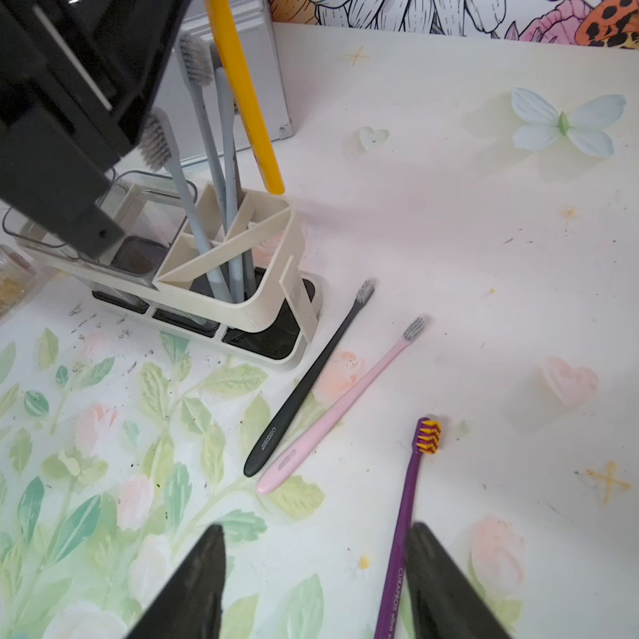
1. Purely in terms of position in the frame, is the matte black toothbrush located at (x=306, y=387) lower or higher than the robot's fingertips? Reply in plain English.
The matte black toothbrush located at (x=306, y=387) is higher in the frame.
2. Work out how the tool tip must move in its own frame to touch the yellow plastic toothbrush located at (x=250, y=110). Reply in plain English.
Shift 3.1 centimetres left, 10.0 centimetres up and 13.0 centimetres forward.
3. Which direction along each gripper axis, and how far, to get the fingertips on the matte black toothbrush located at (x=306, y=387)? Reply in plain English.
The fingertips will meet the matte black toothbrush located at (x=306, y=387) after a gripper-frame move of 0.9 centimetres left, 8.4 centimetres down and 18.7 centimetres forward.
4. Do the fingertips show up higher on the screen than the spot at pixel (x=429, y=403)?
No.
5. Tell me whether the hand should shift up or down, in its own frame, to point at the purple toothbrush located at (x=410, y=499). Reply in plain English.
In the gripper's own frame, the vertical direction toward the purple toothbrush located at (x=410, y=499) is down.
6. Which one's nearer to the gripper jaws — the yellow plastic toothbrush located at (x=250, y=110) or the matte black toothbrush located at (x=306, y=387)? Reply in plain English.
It's the yellow plastic toothbrush.
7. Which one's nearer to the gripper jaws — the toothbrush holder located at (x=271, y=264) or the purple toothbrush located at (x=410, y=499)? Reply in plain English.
It's the toothbrush holder.
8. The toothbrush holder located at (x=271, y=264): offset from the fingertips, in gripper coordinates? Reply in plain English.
Using the gripper's own axes, the move from the fingertips to the toothbrush holder located at (x=271, y=264) is 2.7 centimetres left, 2.6 centimetres up and 14.7 centimetres forward.
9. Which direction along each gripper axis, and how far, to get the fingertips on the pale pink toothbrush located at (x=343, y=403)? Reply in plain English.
The hand-frame displacement from the fingertips to the pale pink toothbrush located at (x=343, y=403) is 2.2 centimetres right, 9.1 centimetres down and 17.6 centimetres forward.
